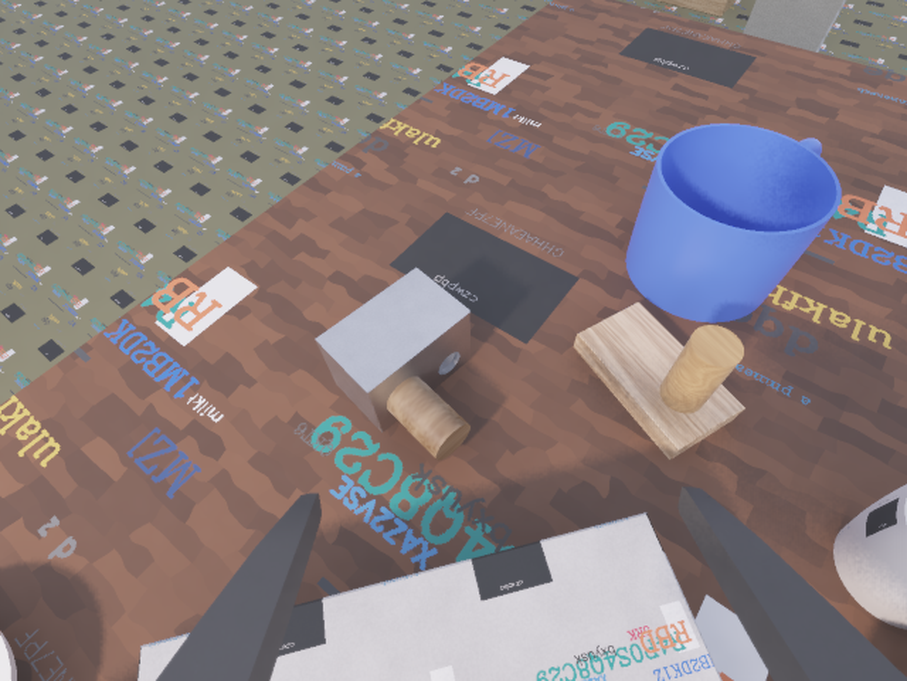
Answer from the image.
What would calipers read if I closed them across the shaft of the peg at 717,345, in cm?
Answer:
2.1
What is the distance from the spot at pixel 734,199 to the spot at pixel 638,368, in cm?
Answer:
13.5
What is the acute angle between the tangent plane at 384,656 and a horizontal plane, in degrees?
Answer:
0
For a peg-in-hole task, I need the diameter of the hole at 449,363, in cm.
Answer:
1.5
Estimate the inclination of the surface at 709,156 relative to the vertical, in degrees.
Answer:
0
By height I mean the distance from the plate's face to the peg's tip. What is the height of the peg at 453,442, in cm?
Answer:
3.5
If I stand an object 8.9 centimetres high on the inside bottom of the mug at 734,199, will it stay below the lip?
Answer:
No
